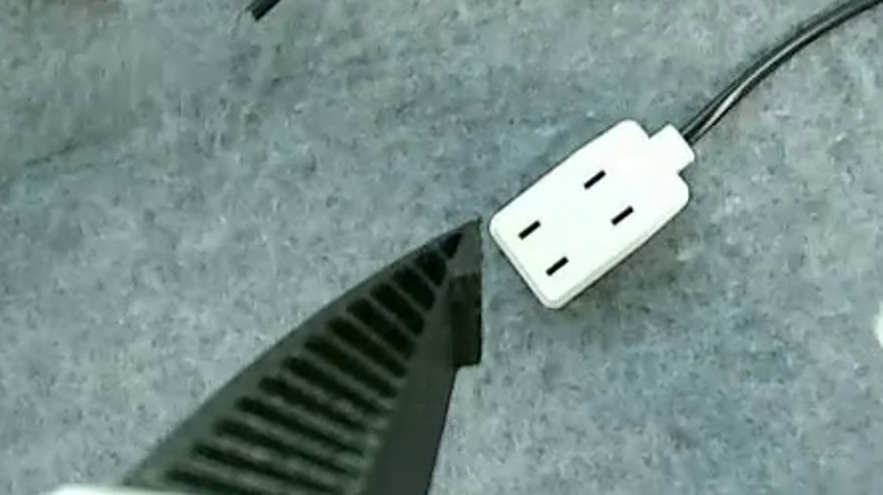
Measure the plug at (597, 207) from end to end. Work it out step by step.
Physical span ~ 5.6 cm
Edges: (518, 269), (683, 141)
Apparent span = sqrt((683 - 518)**2 + (269 - 141)**2) = 209 px
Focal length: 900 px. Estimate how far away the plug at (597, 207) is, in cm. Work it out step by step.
Distance = focal length * physical span / apparent span = 900 * 5.6 / 209 = 24.1 cm
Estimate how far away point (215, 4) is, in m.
0.271
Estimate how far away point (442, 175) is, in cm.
25.9
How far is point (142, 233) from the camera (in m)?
0.270
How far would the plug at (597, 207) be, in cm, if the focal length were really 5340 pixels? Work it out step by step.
Distance = focal length * physical span / apparent span = 5340 * 5.6 / 209 = 143.1 cm
